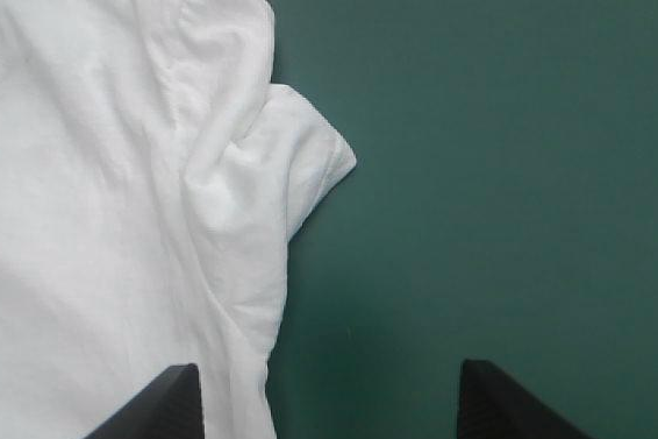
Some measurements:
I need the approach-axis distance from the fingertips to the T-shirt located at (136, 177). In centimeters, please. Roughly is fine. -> About 20 cm
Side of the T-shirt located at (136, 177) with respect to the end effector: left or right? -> Left
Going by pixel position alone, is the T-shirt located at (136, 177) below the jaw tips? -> No
